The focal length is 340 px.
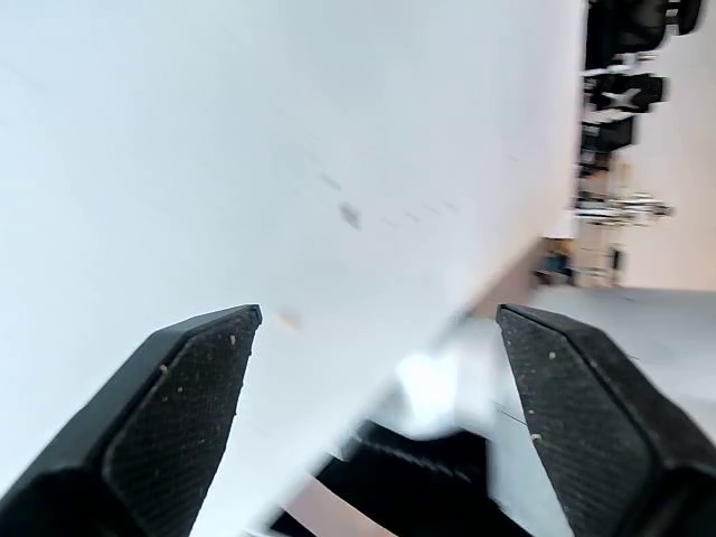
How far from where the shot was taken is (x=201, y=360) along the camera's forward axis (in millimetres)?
70

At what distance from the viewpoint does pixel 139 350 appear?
0.064m

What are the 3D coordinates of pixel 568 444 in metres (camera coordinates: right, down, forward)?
(0.039, 0.030, 0.067)

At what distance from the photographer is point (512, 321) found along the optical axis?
89 millimetres

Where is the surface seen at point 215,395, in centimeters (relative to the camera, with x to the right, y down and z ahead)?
(-3.5, 2.4, 7.7)

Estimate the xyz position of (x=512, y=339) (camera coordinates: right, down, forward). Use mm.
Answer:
(38, 13, 90)

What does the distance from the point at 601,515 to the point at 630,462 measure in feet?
0.044

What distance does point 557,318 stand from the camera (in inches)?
3.00

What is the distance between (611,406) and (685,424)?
10 mm

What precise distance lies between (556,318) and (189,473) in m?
0.083

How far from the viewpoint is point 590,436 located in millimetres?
61

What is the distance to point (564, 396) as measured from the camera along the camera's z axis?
0.222 feet

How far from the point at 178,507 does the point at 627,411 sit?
0.262 ft

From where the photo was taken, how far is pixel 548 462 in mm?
74

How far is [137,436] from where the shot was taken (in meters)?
0.054

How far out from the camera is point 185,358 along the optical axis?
6.5 cm
